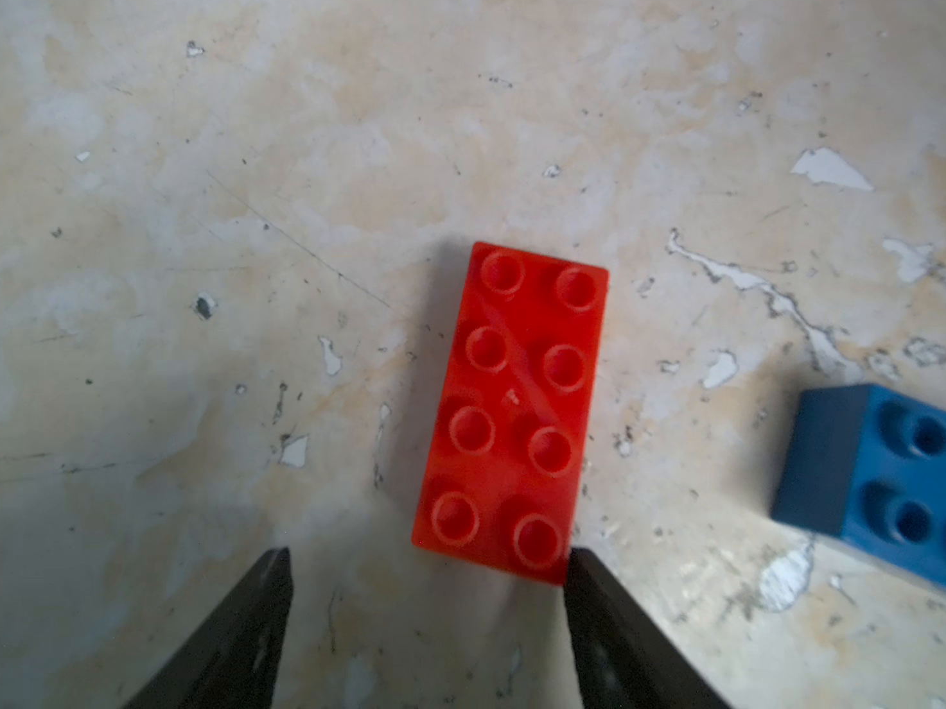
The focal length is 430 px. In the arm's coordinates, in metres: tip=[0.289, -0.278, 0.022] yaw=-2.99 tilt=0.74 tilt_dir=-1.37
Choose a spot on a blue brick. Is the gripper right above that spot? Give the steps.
Blue brick: pixel (910, 456)
Spot straight below the gripper: (436, 559)
Gap right in the picture ≈ 0.094 m
Gap up in the picture ≈ 0.023 m
Picture right, in the arm's axes = (cos(yaw), sin(yaw)) = (cos(-2.99), sin(-2.99)) = (-0.989, -0.151)
Picture up, in the arm's axes = (-sin(yaw), cos(yaw)) = (0.151, -0.989)
Move = gap right · picture right + gap up · picture up = 0.094 · (-0.989, -0.151) + 0.023 · (0.151, -0.989) = (-0.089, -0.037) m
Target = tip + move = (0.289, -0.278) + (-0.089, -0.037) = (0.200, -0.315) m
Length of the move = √((-0.089)² + (-0.037)²) = 0.096 m
Lined up (within 0.02 m)? 0.096 ≥ 0.02, so no
